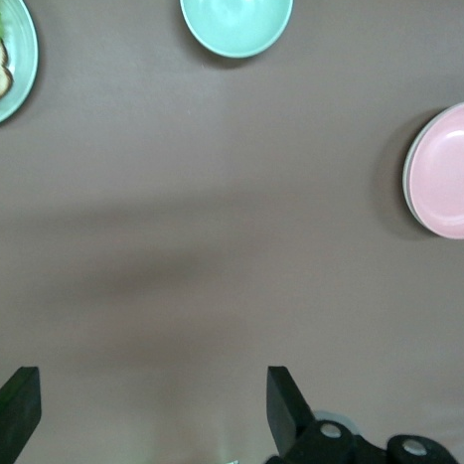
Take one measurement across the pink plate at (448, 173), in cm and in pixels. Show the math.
Actual span ≈ 19.0 cm
Edge pixels: (448, 109), (448, 237)
Span in pixels = 237 - 109 = 128 px
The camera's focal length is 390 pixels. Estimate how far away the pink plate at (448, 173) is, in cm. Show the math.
Depth = focal length × actual span / span in pixels = 390 × 19.0 / 128 = 57.9 cm
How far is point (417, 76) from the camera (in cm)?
54.0
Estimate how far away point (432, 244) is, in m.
0.61
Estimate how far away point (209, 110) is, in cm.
52.2
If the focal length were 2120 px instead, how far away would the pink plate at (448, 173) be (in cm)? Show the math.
Depth = focal length × actual span / span in pixels = 2120 × 19.0 / 128 = 314.7 cm
